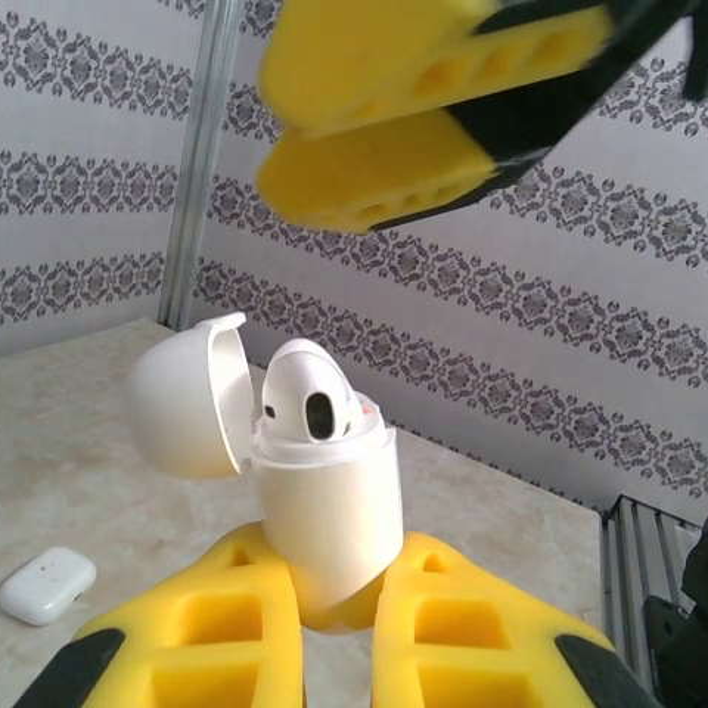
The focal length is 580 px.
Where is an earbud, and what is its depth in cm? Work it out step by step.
Pixel: (309, 398)
Opposite edges: (263, 390), (353, 390)
Span in the image = 353 - 263 = 90 px
Actual span: about 1.3 cm
Distance = focal length * actual span / span in the image = 580 * 1.3 / 90 = 8.4 cm
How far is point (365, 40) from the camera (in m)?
0.10
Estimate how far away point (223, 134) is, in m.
0.87
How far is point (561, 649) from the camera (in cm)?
6.1
